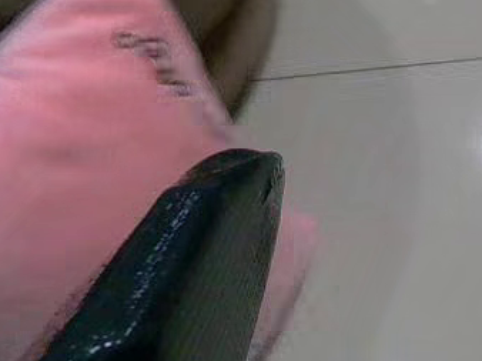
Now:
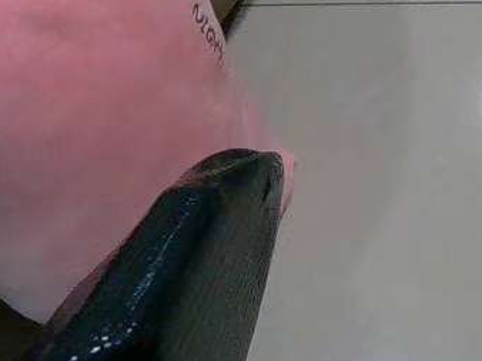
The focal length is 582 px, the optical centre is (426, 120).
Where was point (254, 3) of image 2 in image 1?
[262, 78]
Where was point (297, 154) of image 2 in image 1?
[314, 221]
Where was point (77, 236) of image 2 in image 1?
hidden
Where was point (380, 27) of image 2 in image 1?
[383, 91]
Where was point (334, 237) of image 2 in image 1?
[359, 295]
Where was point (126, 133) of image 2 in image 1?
hidden
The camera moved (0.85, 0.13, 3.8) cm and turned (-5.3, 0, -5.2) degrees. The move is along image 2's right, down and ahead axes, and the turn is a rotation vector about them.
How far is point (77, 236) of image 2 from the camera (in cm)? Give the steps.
In image 1: hidden, so can't triangulate
Estimated depth ≈ 37.1 cm
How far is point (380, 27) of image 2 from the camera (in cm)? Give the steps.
In image 1: (383, 91)
Lens distortion: small
With the camera's turn undone = (383, 91) rotated by (5.3, 0, 5.2) degrees = (388, 33)
Disparity in x = 388 - 380 = 8 px, too small to triangulate
Estimated depth ≈ 77.2 cm
